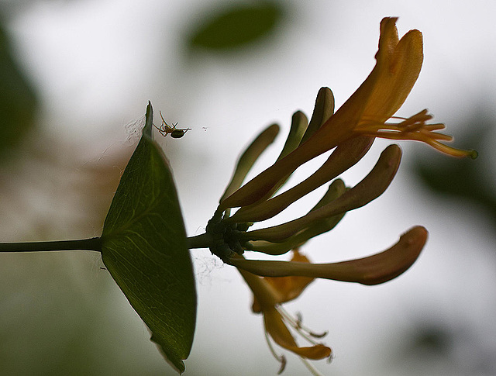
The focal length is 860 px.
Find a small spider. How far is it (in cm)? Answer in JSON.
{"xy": [170, 129], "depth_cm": 16.0}
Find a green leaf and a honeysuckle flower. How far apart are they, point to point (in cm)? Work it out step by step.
Green leaf: pixel (153, 250), depth ≈ 12.4 cm
Honeysuckle flower: pixel (362, 113), depth ≈ 13.6 cm
Offset across the image ≈ 3.8 cm
Depth offset = 13.6 - 12.4 = 1.2 cm
Total distance = sqrt(offset across the image^2 + depth offset^2) = sqrt(3.8^2 + 1.2^2) = 4.0 cm
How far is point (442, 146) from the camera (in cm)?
13.9
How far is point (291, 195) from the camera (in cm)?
14.3
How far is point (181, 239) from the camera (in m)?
0.115
